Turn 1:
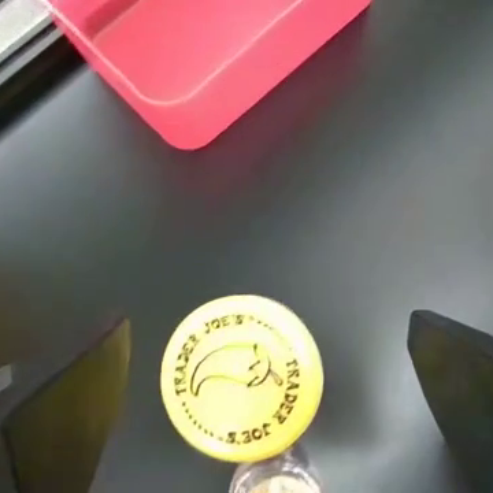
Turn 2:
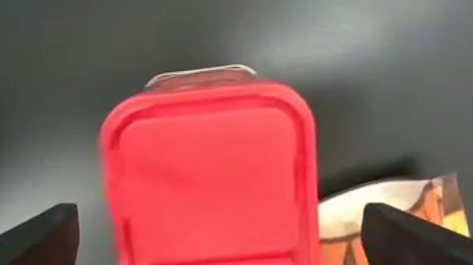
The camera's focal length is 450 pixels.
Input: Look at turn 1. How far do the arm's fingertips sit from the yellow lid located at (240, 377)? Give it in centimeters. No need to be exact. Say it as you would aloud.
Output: Three centimetres
